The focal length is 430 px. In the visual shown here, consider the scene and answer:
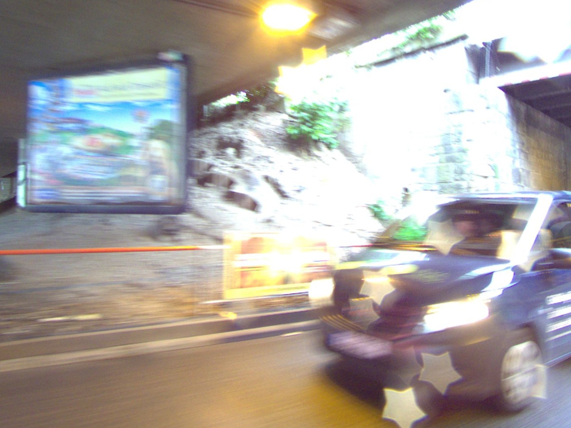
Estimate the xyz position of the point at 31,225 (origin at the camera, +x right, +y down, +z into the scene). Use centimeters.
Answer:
(-607, 27, 972)

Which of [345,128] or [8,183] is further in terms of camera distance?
[8,183]

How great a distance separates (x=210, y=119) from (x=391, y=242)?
1337cm

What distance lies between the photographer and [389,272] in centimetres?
383

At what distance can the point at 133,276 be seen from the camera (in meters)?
6.45

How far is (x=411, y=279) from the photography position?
11.9 feet

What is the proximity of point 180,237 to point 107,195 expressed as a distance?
5.72 ft

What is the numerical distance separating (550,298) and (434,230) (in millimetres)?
1943

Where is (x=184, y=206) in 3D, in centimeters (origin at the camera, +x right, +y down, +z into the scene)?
(-189, -14, 779)

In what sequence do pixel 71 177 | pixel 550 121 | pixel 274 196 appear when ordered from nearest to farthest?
pixel 71 177 → pixel 274 196 → pixel 550 121

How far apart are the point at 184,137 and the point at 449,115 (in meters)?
6.74

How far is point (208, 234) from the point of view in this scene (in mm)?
8163

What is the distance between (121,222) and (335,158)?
6.68 m

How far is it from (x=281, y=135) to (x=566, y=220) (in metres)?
9.27

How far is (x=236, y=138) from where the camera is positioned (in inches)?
494

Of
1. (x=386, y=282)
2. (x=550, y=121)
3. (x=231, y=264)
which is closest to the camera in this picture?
(x=386, y=282)

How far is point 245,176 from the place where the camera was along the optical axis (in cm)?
1056

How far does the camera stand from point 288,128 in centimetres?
1226

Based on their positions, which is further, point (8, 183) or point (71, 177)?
point (8, 183)

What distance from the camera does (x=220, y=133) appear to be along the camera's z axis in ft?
42.9

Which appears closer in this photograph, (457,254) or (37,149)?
(457,254)

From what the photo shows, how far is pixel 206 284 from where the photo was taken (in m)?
6.59

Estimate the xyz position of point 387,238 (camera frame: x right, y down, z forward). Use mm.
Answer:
(1192, 283, 5136)
